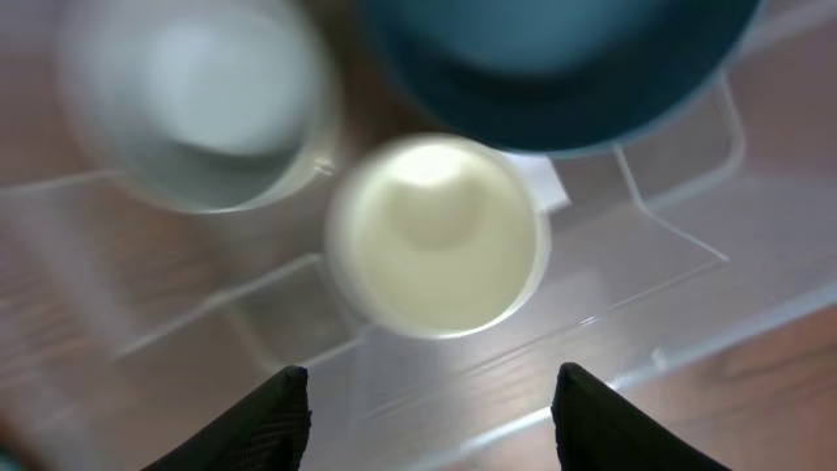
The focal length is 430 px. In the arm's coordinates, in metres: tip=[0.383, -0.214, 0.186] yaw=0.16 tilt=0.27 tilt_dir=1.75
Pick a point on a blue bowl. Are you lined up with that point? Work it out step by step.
Blue bowl: pixel (547, 76)
Going straight down, the gripper lands at: (420, 285)
Gap right in the image ≈ 0.068 m
Gap up in the image ≈ 0.095 m
Image right, in the arm's axes = (cos(yaw), sin(yaw)) = (cos(0.16), sin(0.16)) = (0.987, 0.159)
Image up, in the arm's axes = (-sin(yaw), cos(yaw)) = (-0.159, 0.987)
Move = gap right × image right + gap up × image up = 0.068 × (0.987, 0.159) + 0.095 × (-0.159, 0.987) = (0.052, 0.105) m
New position = tip + move = (0.383, -0.214) + (0.052, 0.105) = (0.435, -0.109) m
Length of the move = √(0.052² + 0.105²) = 0.117 m
Lined up (within 0.02 m)? 0.117 ≥ 0.02, so no
